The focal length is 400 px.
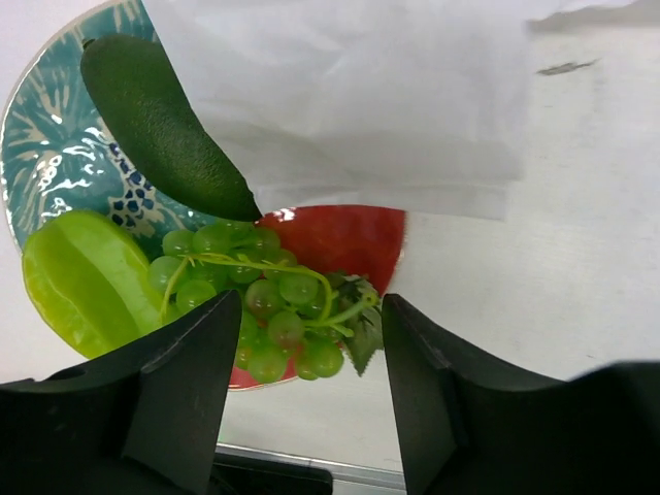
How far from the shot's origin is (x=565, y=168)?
0.723ft

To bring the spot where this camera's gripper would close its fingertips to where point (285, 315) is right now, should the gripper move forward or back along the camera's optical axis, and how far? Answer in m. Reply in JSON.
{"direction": "forward", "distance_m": 0.045}

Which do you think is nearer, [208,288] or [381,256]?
[208,288]

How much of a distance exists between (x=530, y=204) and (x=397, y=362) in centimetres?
16.0

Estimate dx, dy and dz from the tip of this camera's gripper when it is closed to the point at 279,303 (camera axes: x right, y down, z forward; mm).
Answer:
(-17, 7, 46)

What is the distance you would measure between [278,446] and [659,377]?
30.2 centimetres

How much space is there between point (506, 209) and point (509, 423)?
0.654 ft

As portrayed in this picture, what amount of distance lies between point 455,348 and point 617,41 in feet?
0.67

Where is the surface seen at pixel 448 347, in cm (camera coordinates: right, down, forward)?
(2.8, 2.1, 9.1)

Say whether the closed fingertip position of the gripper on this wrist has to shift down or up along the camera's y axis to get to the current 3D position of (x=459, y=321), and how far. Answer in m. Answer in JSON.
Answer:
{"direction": "down", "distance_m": 0.026}

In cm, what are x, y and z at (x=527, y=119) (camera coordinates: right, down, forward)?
(10.6, -7.1, 21.0)

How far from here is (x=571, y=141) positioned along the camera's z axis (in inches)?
8.48

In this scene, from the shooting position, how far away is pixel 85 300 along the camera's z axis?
0.19 m

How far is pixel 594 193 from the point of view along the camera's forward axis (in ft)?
0.74

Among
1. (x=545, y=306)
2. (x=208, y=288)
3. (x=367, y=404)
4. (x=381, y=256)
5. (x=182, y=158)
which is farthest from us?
(x=367, y=404)

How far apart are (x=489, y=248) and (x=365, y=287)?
87 mm

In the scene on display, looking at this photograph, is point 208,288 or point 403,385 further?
point 208,288

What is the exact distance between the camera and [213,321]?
117 millimetres

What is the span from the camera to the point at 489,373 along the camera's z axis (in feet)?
0.24

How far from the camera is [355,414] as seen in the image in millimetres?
284

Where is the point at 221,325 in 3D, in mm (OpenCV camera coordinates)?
(-32, 22, 124)

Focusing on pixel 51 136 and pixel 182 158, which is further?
pixel 51 136

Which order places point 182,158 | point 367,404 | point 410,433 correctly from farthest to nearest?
point 367,404, point 182,158, point 410,433

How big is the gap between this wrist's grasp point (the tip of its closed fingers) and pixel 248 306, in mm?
56

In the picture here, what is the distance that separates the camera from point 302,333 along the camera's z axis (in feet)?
0.66

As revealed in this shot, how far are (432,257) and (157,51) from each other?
0.18 meters

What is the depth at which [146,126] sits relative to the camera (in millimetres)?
162
